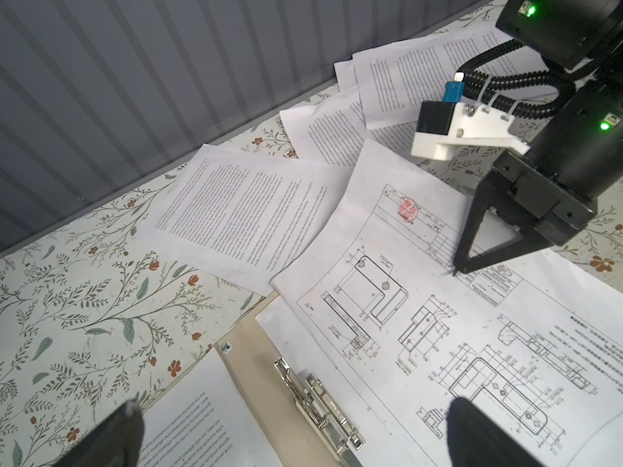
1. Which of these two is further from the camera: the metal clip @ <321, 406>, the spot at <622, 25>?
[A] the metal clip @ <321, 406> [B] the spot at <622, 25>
A
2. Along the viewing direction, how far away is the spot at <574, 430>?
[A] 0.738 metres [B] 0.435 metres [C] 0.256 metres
C
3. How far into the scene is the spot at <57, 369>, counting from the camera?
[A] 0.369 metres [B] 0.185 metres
A
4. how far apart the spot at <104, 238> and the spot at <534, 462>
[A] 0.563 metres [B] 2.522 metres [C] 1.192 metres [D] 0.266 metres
A
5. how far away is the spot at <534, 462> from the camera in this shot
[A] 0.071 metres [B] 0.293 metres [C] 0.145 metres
A
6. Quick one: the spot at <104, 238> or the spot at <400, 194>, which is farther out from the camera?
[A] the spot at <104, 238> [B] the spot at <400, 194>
A
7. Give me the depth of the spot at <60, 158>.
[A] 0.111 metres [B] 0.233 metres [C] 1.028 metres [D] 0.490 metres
D
